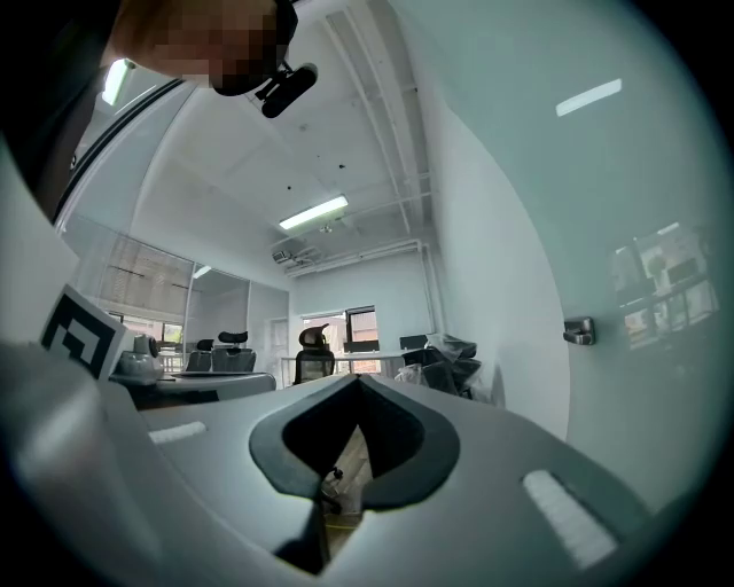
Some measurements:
Quick one: depth of the point at (275,331)?
Options: 13ft | 24ft
13ft
Compare the depth of the point at (315,353) and the point at (255,338); which is closer to the camera?
Options: the point at (315,353) | the point at (255,338)
the point at (315,353)
Find which of the point at (393,255) and the point at (227,255) lies farther from the camera.
Options: the point at (227,255) | the point at (393,255)
the point at (393,255)
Quick one: depth of the point at (418,250)?
Options: 8ft | 12ft | 31ft | 19ft
12ft
